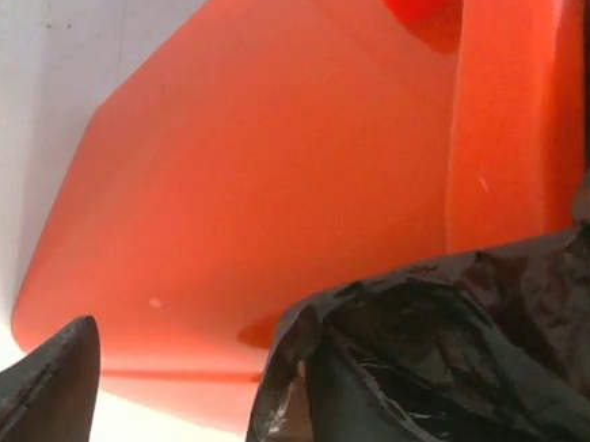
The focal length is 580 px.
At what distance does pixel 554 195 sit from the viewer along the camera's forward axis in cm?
11.5

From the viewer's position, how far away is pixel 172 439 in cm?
46.0

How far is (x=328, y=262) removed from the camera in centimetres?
16.9

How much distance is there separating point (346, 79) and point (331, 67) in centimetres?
1.4

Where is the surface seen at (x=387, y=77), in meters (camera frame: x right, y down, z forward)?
(0.027, -0.043, 0.185)

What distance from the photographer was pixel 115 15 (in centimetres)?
51.2

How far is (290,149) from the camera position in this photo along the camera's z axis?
0.685ft

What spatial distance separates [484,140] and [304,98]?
4.05 inches

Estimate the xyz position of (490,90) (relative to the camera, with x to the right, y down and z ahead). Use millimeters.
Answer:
(39, -26, 128)

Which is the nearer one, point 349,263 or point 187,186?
point 349,263

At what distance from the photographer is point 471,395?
107 millimetres

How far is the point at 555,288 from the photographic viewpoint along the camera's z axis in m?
0.11

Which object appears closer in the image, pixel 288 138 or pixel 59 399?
pixel 59 399

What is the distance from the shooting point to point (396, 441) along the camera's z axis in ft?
0.25

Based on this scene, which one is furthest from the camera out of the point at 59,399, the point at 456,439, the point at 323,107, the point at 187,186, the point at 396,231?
the point at 187,186

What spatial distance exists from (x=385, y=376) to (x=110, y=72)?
456 mm

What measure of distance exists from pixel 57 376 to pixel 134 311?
157 mm

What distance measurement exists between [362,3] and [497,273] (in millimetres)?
137

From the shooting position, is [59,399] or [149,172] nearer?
[59,399]

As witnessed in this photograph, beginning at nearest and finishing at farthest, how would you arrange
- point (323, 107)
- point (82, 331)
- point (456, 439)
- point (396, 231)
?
1. point (456, 439)
2. point (82, 331)
3. point (396, 231)
4. point (323, 107)

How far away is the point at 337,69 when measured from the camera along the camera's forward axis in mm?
209

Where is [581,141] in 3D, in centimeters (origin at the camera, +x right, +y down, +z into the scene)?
(5.5, -1.5, 12.4)

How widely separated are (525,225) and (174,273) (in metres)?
0.16
